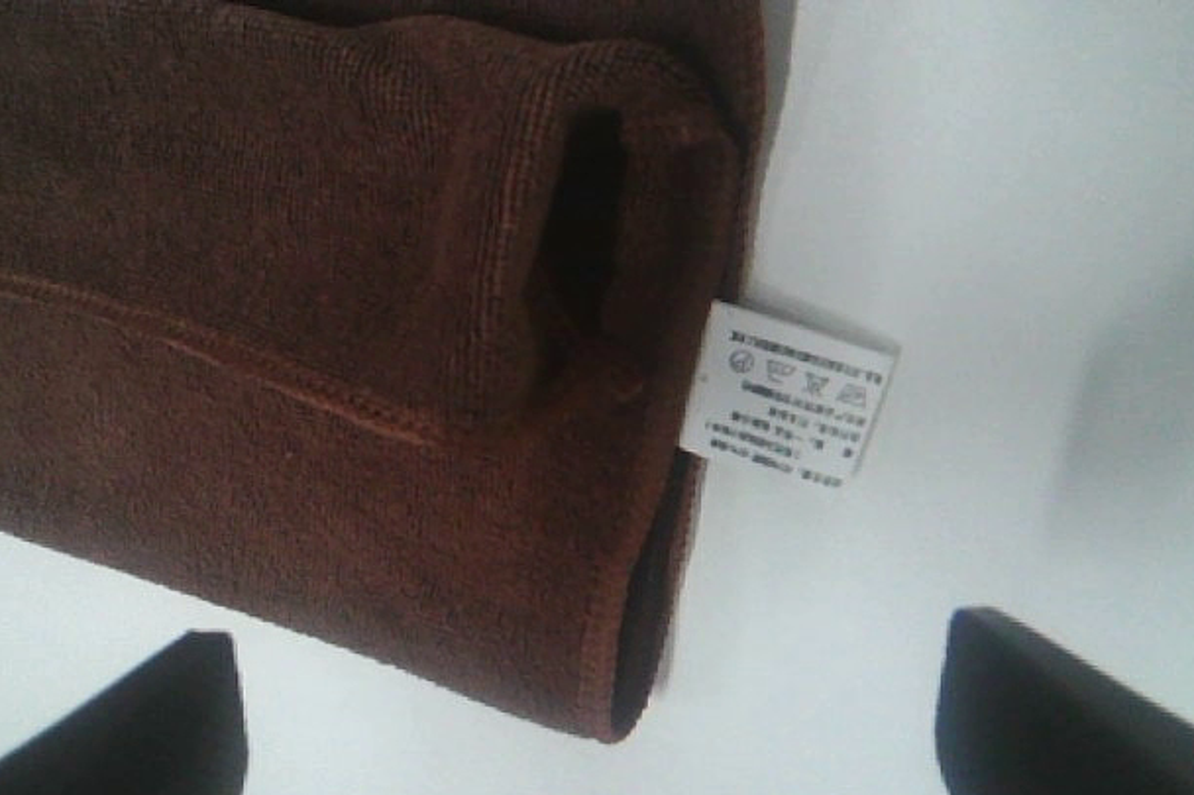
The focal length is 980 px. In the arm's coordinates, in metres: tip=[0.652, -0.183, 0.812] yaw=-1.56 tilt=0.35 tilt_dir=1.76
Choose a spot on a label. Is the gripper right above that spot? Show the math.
Label: pixel (786, 397)
Spot straight below the gripper: (681, 499)
Gap right in the picture ≈ 0.015 m
Gap up in the picture ≈ 0.020 m
Picture right, in the arm's axes = (cos(yaw), sin(yaw)) = (cos(-1.56), sin(-1.56)) = (0.011, -1.000)
Picture up, in the arm's axes = (-sin(yaw), cos(yaw)) = (1.000, 0.011)
Move = gap right × picture right + gap up × picture up = 0.015 × (0.011, -1.000) + 0.020 × (1.000, 0.011) = (0.020, -0.015) m
Target = tip + move = (0.652, -0.183) + (0.020, -0.015) = (0.672, -0.198) m
Distance to move = √(0.020² + (-0.015)²) = 0.025 m
Lined up (within 0.02 m)? 0.025 ≥ 0.02, so no
